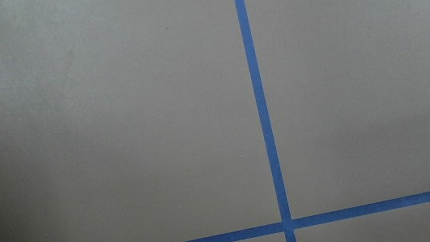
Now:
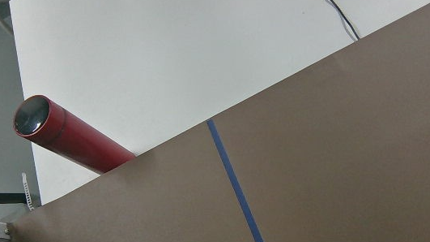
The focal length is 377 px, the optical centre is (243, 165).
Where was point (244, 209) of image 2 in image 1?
out of view
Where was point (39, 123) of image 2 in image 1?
out of view
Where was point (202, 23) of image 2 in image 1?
out of view
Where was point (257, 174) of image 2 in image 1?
out of view
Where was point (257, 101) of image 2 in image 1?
out of view
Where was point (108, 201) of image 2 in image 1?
out of view
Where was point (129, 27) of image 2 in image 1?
out of view
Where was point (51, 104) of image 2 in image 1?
out of view
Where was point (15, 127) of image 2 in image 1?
out of view
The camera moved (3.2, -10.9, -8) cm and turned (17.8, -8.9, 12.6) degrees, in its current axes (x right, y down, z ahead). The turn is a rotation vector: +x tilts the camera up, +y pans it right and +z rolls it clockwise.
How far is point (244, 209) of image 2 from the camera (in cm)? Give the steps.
Same point in image 1: out of view, so can't triangulate
Depth ≈ 51.5 cm
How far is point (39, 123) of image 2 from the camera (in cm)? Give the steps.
Same point in image 1: out of view, so can't triangulate
Depth ≈ 50.9 cm
